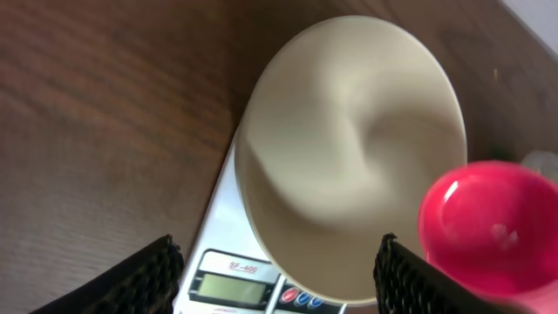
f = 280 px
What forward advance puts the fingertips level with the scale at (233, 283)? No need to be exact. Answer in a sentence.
The along-axis distance from the fingertips to the scale at (233, 283) works out to 3 in.
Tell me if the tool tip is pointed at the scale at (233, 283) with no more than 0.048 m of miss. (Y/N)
N
